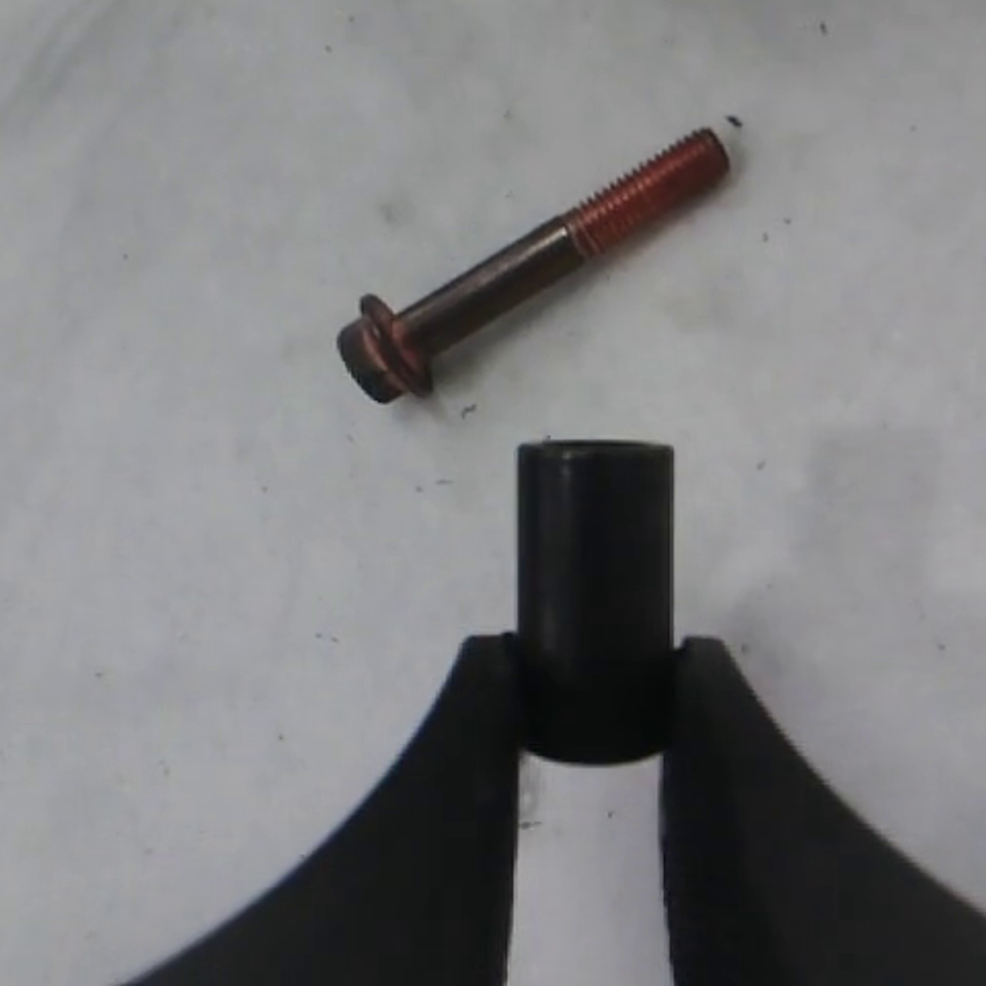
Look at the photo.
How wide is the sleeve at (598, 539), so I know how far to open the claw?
2 centimeters
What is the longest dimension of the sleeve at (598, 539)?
Somewhere around 4 centimeters.
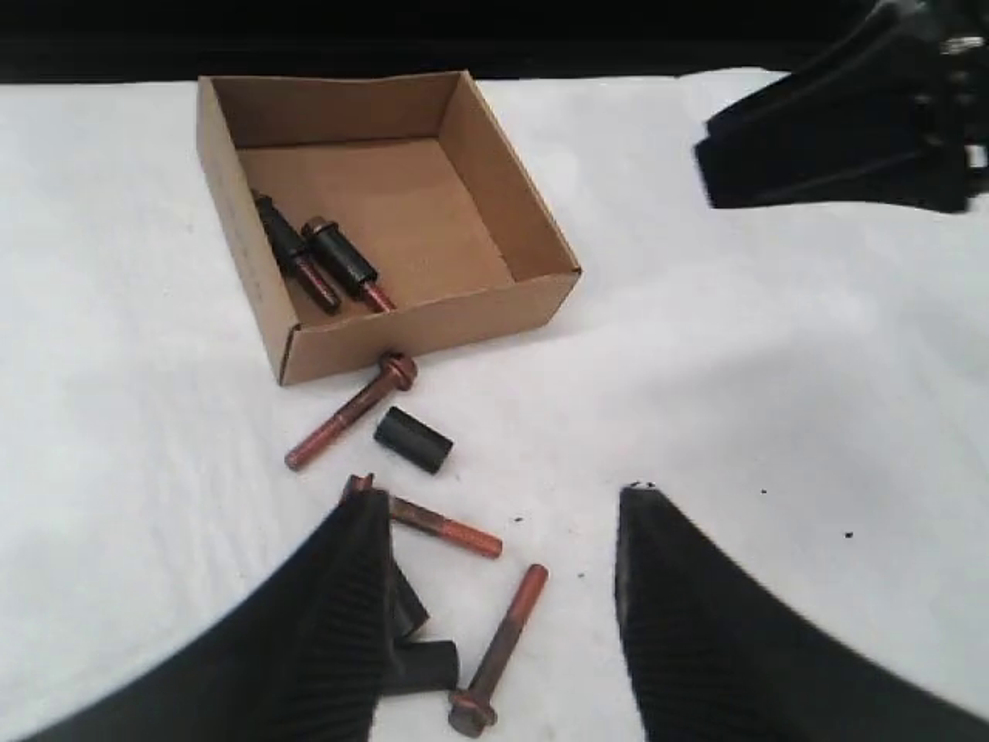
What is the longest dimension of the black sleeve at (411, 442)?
Somewhere around 3 centimeters.
